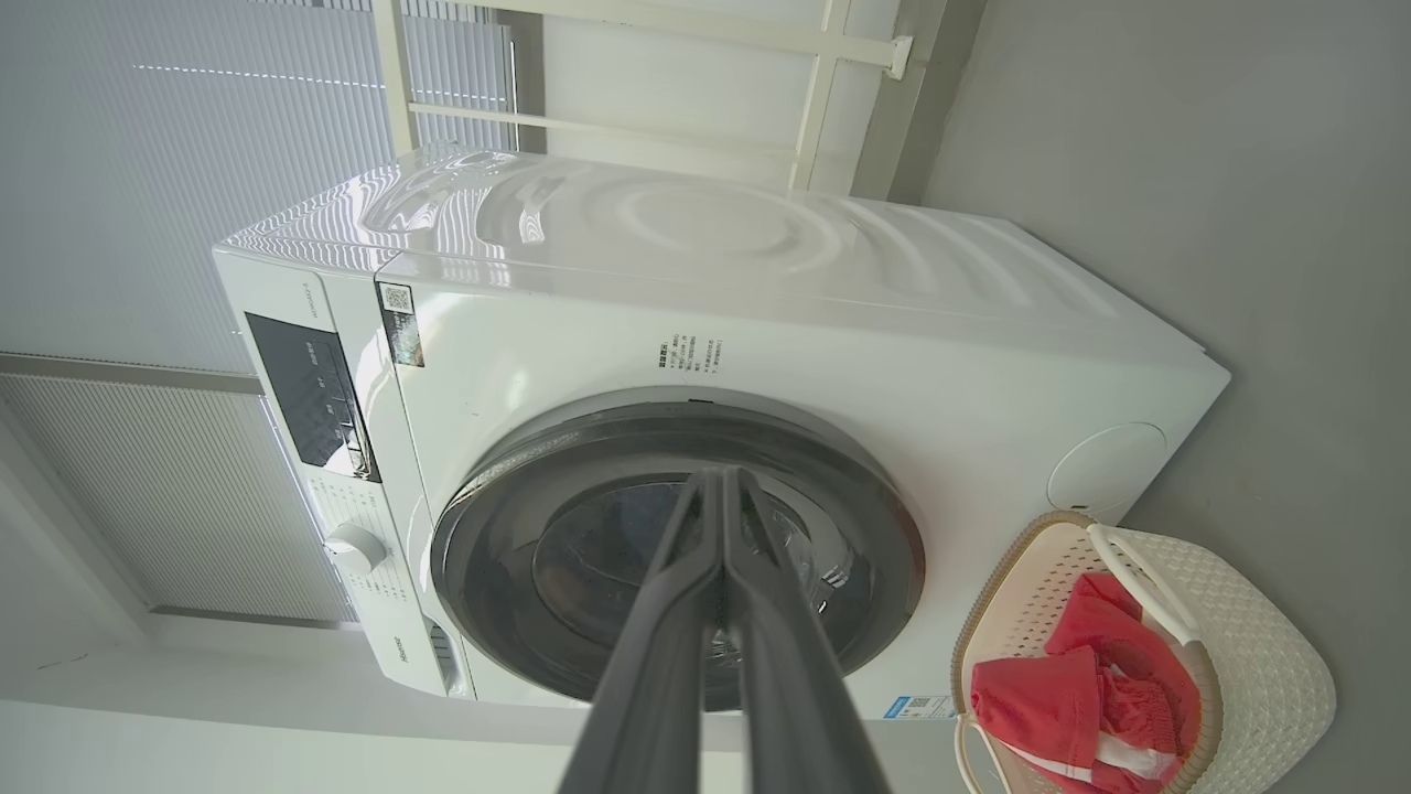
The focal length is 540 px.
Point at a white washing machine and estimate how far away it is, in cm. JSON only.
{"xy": [551, 329], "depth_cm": 41.0}
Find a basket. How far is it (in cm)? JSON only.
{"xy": [1257, 668], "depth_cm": 33.8}
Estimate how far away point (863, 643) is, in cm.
53.6
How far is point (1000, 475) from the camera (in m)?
0.456
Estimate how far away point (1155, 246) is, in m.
0.585
